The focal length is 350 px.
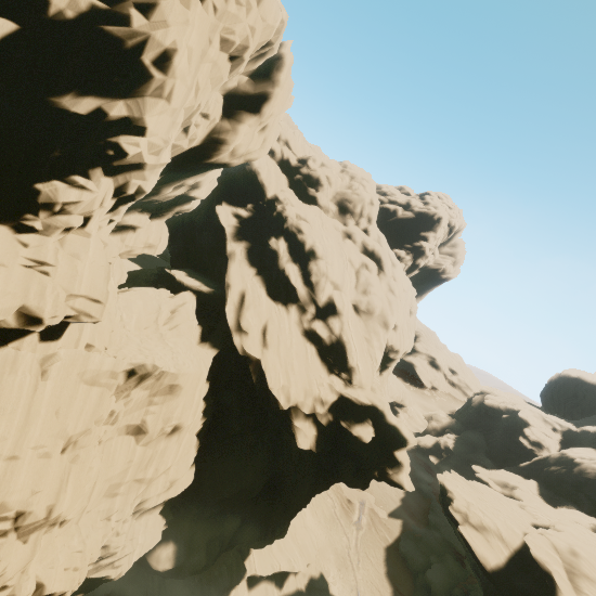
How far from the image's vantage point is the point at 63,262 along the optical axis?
14997 mm

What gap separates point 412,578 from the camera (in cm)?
4357

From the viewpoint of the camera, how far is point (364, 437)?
27765 millimetres

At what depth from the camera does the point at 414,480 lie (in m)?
60.0

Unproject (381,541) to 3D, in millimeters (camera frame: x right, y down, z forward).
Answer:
(11680, 33511, 47727)

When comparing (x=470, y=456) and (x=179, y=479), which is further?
(x=470, y=456)

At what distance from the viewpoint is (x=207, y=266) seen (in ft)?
119

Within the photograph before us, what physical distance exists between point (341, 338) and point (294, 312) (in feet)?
16.7

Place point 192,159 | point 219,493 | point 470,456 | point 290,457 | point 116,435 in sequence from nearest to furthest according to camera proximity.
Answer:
point 116,435
point 192,159
point 219,493
point 290,457
point 470,456

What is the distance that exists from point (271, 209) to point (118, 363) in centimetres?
2607

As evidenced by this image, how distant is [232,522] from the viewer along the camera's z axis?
2733 centimetres

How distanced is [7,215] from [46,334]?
4.91 m

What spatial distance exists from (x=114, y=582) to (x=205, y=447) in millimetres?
10238

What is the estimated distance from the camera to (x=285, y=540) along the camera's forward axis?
36709mm

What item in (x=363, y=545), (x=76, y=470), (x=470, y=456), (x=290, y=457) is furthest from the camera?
(x=470, y=456)

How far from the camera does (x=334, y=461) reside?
95.8 ft

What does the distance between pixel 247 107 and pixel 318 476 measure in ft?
94.7

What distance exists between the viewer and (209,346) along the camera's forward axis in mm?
27330

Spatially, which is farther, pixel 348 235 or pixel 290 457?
pixel 348 235

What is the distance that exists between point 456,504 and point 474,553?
4.04m

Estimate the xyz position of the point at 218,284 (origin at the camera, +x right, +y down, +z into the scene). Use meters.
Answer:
(-7.35, -1.29, 32.65)

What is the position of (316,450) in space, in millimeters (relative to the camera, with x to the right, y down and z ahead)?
(1565, 12062, 27598)

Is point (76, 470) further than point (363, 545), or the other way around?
point (363, 545)
